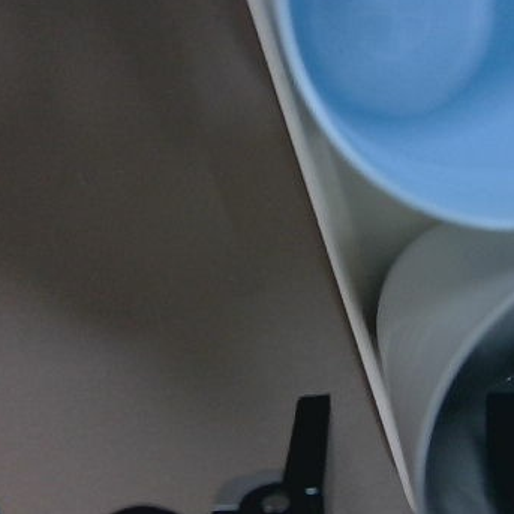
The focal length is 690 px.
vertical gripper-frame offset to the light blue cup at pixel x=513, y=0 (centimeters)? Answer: up 10.1
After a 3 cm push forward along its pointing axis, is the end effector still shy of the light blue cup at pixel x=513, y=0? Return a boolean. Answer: False
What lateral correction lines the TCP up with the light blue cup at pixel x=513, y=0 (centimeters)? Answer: right 2.5
